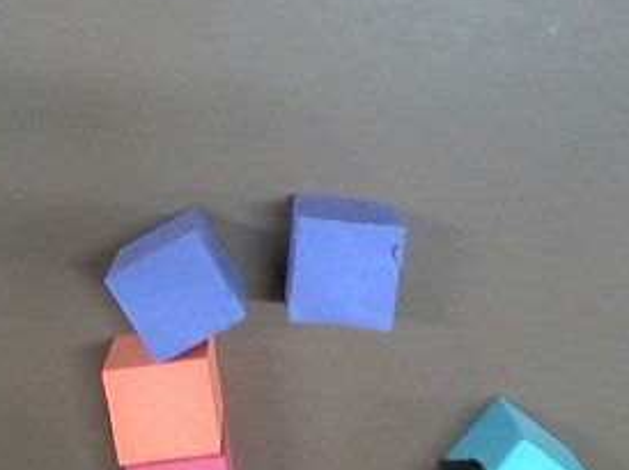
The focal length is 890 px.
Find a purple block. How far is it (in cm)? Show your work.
Location: (345, 271)
Endpoints: (338, 324), (351, 201)
Apparent span = sqrt((351 - 338)^2 + (324 - 201)^2) = 124 px
Real span ≈ 7.2 cm
Distance = focal length * real span / apparent span = 890 * 7.2 / 124 = 51.7 cm
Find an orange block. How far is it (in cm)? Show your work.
Location: (166, 409)
Endpoints: (110, 402), (219, 388)
Apparent span = sqrt((219 - 110)^2 + (402 - 388)^2) = 110 px
Real span ≈ 6.3 cm
Distance = focal length * real span / apparent span = 890 * 6.3 / 110 = 51.0 cm
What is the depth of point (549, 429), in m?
0.564
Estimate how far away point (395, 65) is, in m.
0.533
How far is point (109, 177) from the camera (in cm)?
55.1
